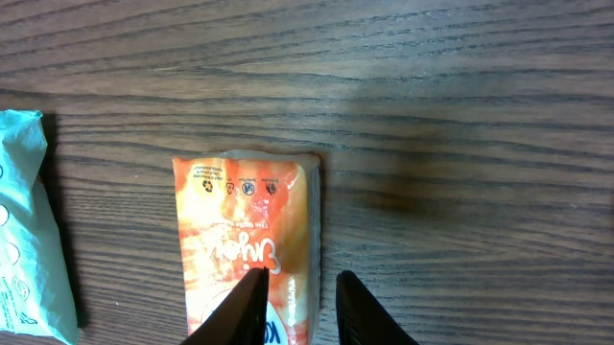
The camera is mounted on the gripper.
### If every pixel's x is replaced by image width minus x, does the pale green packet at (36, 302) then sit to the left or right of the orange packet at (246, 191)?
right

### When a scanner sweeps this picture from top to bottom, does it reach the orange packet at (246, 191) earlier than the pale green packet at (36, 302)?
yes

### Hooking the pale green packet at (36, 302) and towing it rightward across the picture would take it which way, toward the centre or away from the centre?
toward the centre

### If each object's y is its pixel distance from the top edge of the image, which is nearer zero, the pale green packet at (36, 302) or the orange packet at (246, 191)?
the orange packet

